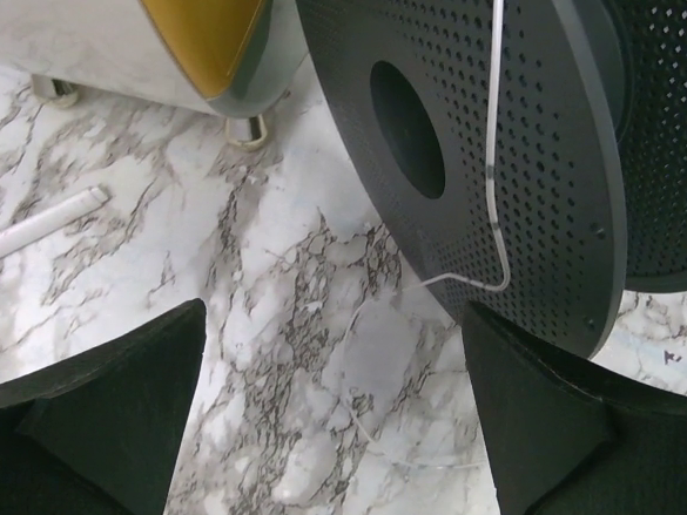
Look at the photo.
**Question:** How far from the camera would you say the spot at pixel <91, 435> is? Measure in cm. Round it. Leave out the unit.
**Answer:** 8

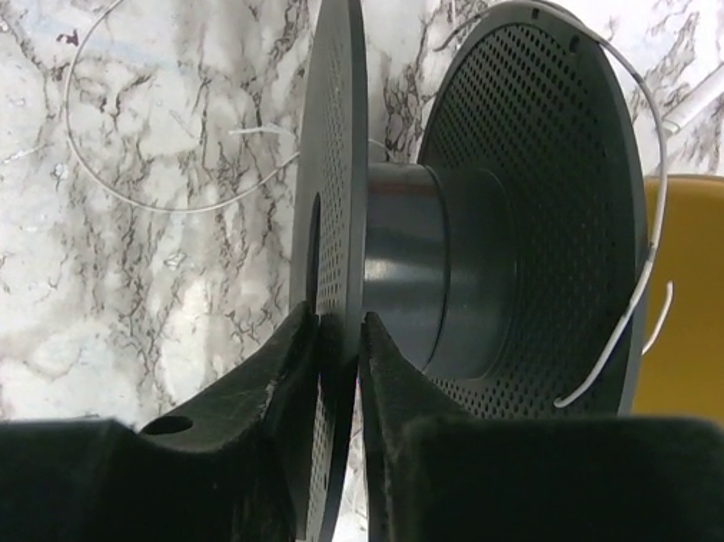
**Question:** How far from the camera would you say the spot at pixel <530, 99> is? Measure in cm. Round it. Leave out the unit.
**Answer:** 17

